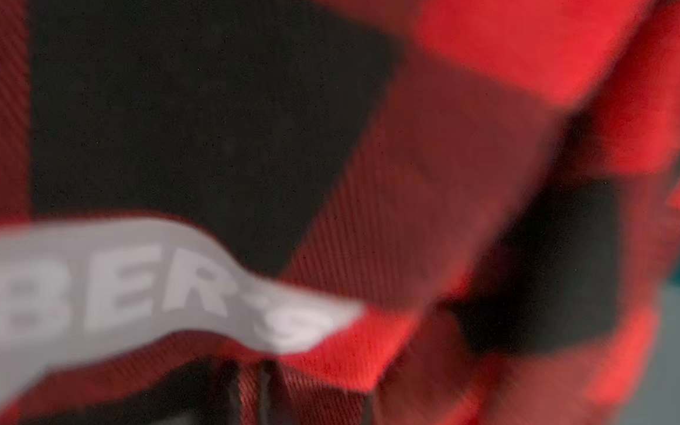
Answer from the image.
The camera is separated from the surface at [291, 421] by 80 mm.
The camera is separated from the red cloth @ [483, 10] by 67 mm.
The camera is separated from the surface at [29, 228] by 54 mm.
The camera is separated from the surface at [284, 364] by 90 mm.
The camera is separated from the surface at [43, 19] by 43 mm.
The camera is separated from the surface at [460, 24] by 67 mm.
